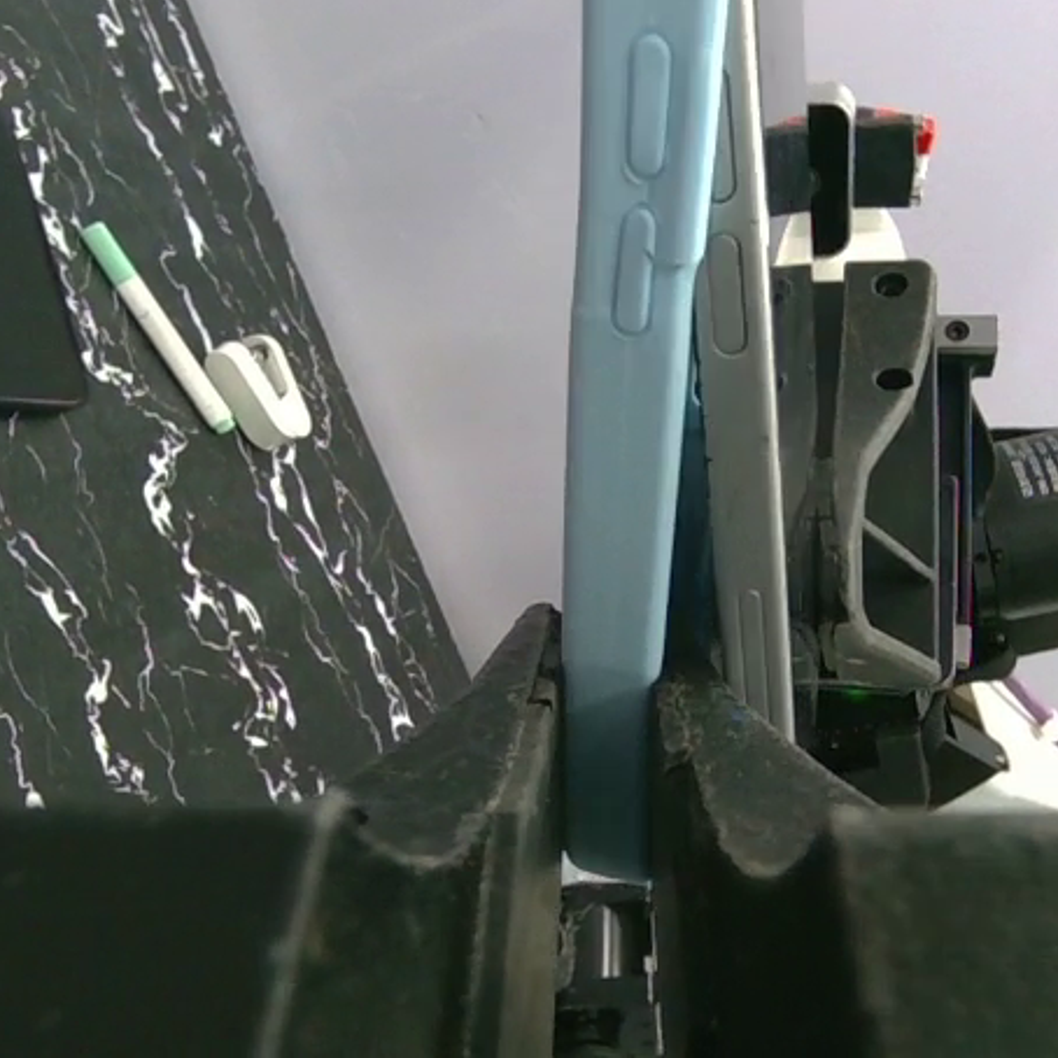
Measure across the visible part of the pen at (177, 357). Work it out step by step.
Actual size ≈ 12.3 cm
Opposite edges: (88, 224), (227, 431)
Size in the image = √((227 - 88)² + (431 - 224)²) = 249 px
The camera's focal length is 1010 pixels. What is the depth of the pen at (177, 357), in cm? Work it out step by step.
Depth = focal length · actual size / size in the image = 1010 · 12.3 / 249 = 49.9 cm
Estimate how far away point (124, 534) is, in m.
0.465
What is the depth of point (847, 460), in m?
0.189
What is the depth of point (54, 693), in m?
0.399
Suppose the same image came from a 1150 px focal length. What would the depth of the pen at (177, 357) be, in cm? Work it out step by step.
Depth = focal length · actual size / size in the image = 1150 · 12.3 / 249 = 56.8 cm
